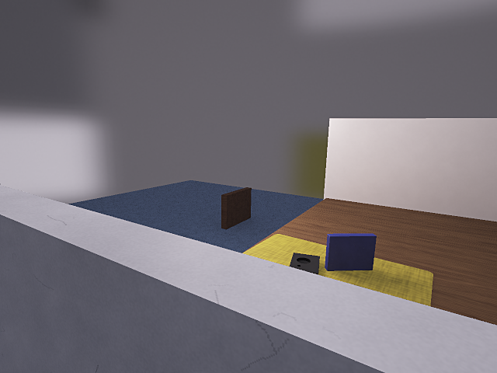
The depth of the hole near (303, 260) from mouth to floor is 7 millimeters.
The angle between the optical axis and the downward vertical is 79°.
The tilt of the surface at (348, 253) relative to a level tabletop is 90°.
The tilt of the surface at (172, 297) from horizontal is 90°.
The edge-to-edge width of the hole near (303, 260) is 31 millimeters.
